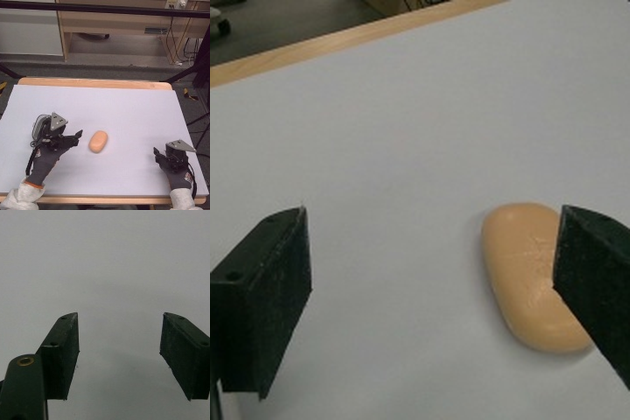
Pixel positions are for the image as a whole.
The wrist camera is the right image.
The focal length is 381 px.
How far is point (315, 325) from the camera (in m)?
0.209
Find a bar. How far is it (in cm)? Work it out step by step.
Pixel: (530, 277)
Edges: (512, 204), (550, 351)
Size in pixels = sqrt((550 - 512)^2 + (351 - 204)^2) = 152 px
Physical size: about 8.5 cm
Distance from the camera = focal length * physical size / size in pixels = 381 * 8.5 / 152 = 21.3 cm
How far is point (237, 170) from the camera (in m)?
0.286
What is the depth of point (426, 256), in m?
0.236
